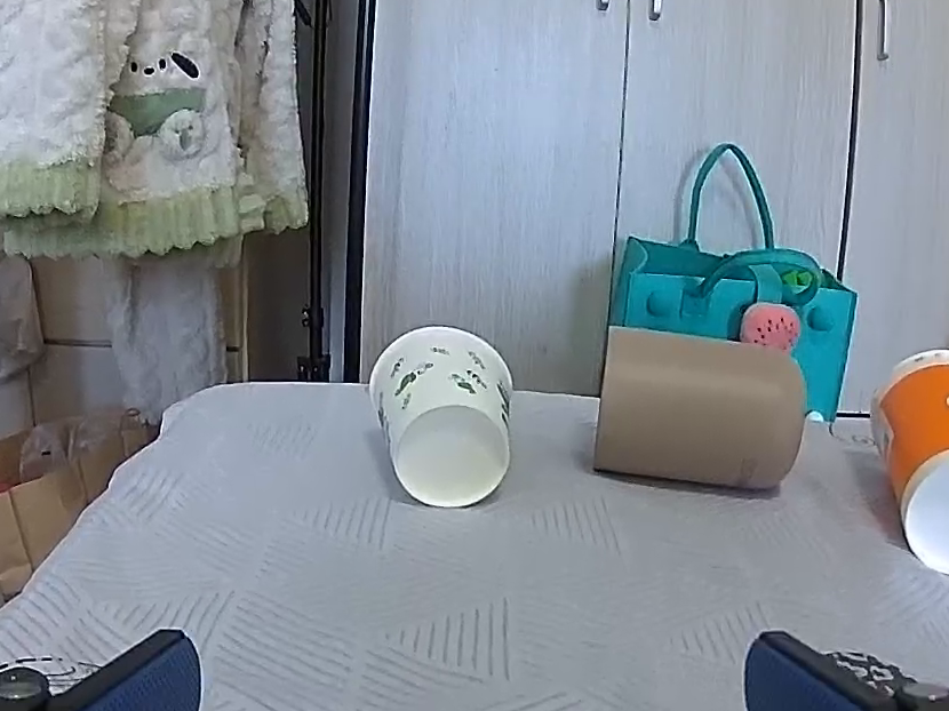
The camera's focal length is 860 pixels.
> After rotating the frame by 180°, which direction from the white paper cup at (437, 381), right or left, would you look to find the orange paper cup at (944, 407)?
left
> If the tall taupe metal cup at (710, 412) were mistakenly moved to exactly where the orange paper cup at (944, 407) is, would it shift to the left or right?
right
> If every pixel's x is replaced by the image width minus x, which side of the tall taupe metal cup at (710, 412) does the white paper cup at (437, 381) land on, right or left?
right
